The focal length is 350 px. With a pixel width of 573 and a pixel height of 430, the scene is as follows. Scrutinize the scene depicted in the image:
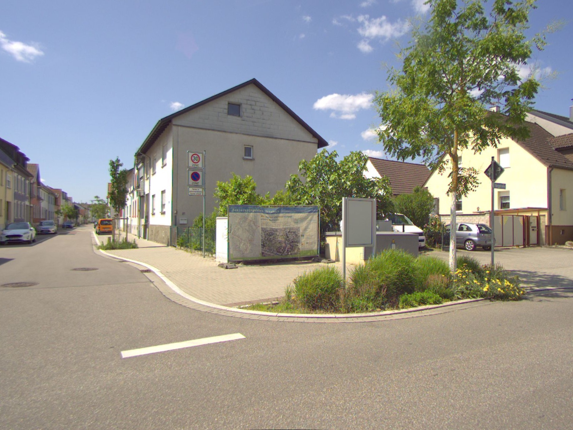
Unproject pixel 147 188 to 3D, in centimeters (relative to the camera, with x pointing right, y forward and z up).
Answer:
(-1125, 2865, 208)

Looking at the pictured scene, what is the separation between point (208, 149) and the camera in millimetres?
21963

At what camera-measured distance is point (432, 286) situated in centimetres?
735

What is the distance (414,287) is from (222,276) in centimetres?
494

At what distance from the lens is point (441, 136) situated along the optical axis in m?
10.3

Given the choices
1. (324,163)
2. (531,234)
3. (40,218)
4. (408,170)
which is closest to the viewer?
(324,163)

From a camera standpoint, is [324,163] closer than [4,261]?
No

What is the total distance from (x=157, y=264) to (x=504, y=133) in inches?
426

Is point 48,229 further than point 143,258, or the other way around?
point 48,229

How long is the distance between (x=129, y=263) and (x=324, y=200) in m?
7.83

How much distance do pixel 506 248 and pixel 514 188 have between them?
25.4ft

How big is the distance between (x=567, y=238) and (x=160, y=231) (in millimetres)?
27947

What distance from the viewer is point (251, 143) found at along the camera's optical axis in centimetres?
2333

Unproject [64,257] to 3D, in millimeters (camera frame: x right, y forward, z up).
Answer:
(-9099, 14511, -1679)

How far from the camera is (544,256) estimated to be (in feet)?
51.4

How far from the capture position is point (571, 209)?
2493 centimetres

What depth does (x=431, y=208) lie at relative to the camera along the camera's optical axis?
19.0m

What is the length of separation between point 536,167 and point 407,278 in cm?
2124

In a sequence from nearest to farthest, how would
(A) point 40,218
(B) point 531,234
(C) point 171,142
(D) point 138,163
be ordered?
1. (C) point 171,142
2. (B) point 531,234
3. (D) point 138,163
4. (A) point 40,218

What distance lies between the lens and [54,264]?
465 inches

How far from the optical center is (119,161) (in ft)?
68.2

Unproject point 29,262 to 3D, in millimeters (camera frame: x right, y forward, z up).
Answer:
(-9194, 12639, -1624)

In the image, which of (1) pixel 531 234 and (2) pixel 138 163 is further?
(2) pixel 138 163
